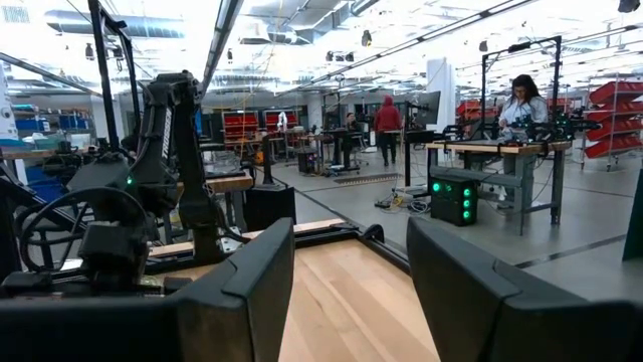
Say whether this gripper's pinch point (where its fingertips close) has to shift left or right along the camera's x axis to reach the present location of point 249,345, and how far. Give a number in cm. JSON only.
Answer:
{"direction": "left", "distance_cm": 2.3}

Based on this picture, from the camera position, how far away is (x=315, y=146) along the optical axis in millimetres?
5551

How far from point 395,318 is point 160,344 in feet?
1.71

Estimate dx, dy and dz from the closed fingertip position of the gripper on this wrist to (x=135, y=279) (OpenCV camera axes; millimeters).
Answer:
(-228, 100, 273)

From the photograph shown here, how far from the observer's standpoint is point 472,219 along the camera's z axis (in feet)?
10.66

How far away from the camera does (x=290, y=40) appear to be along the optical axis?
17.003 ft

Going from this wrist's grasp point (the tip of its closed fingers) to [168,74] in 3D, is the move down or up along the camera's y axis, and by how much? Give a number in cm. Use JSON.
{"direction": "up", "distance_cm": 20.2}

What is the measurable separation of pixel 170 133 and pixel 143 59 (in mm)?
5140

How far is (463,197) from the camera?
3161mm

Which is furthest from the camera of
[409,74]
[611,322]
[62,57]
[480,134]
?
[409,74]

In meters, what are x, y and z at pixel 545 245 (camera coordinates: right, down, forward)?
(1.846, 0.554, 2.668)

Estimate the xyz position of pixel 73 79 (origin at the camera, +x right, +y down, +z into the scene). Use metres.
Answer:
(-3.583, -1.428, 4.716)

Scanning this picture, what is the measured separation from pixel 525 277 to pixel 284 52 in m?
5.65

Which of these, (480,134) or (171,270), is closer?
(171,270)

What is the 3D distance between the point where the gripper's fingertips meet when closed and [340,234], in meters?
0.74

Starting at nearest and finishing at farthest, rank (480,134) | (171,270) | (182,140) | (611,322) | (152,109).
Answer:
(611,322) → (152,109) → (182,140) → (171,270) → (480,134)

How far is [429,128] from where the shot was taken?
381.7 cm

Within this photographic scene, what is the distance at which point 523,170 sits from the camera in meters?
2.83

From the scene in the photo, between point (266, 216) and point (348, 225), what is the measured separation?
1649 millimetres

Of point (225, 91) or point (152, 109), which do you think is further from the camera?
point (225, 91)

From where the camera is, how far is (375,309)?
526mm

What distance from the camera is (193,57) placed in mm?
4896

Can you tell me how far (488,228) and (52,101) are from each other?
6082 mm

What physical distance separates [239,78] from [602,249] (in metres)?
5.02

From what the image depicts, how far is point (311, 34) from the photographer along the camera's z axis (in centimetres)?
518.6

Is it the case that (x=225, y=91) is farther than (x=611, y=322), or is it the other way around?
(x=225, y=91)

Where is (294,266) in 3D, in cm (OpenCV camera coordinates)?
(-5.5, 18.9, 69.9)
